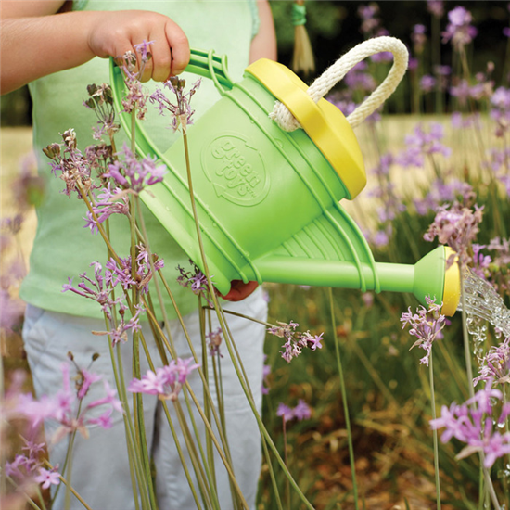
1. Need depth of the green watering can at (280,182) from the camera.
23.9 inches
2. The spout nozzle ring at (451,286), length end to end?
1.8 inches
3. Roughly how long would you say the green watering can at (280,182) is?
11.3 inches
